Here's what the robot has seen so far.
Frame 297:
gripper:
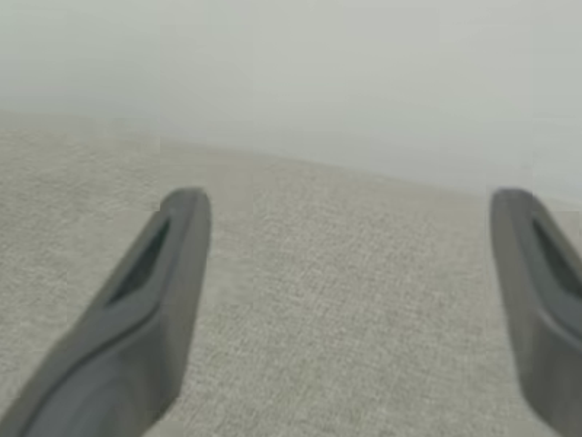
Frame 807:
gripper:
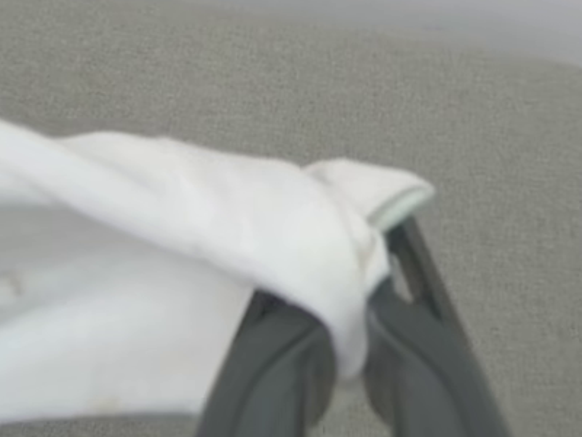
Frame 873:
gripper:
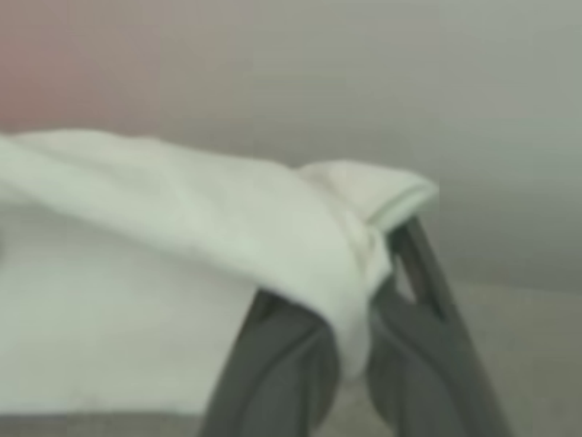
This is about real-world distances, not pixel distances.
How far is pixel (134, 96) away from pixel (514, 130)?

Around 7.7 inches, point to point.

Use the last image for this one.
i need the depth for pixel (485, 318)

Close to 10.9 inches.

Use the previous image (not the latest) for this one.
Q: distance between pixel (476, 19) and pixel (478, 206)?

Roughly 11.0 inches.

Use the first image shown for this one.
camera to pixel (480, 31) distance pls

It's 20.2 inches away.

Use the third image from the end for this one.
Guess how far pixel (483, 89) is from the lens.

Its depth is about 21.0 inches.

